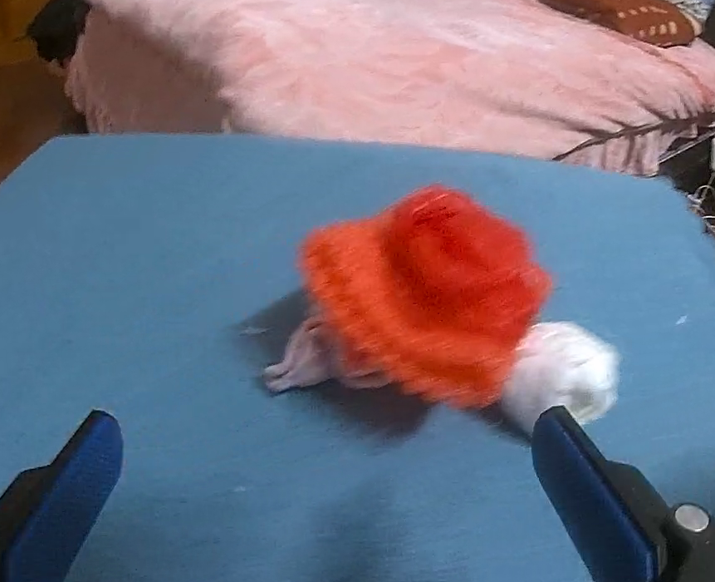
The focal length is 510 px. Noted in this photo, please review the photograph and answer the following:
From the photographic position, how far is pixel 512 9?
1.133 metres

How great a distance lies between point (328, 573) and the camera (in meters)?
0.162

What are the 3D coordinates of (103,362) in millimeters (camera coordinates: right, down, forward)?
(-119, 35, 218)

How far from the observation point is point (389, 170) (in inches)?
15.23

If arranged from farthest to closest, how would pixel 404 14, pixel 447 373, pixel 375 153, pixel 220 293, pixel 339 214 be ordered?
pixel 404 14 > pixel 375 153 > pixel 339 214 > pixel 220 293 > pixel 447 373

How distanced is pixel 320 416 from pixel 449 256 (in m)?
0.089

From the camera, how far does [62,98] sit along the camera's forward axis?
177.6 cm

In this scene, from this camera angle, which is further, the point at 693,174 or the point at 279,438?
the point at 693,174

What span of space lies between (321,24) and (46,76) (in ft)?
7.001

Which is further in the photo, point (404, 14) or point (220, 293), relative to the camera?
point (404, 14)

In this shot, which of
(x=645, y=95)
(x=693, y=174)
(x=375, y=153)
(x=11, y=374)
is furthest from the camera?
(x=693, y=174)

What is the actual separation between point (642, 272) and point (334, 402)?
0.247 metres

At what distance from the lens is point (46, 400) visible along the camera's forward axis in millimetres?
196

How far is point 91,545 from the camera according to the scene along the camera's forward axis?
0.152 meters

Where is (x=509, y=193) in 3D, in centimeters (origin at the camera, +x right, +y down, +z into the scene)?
(12.0, -7.6, 38.4)

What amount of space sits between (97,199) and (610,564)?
1.159 feet

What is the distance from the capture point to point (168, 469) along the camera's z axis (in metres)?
0.184

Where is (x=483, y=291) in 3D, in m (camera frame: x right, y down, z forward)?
(0.044, 0.000, 0.172)

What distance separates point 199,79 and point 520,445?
581 millimetres

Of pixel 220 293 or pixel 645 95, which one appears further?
pixel 645 95

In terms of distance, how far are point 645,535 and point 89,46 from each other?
5.082 feet

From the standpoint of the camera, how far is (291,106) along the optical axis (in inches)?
19.36

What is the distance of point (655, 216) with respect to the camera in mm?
393
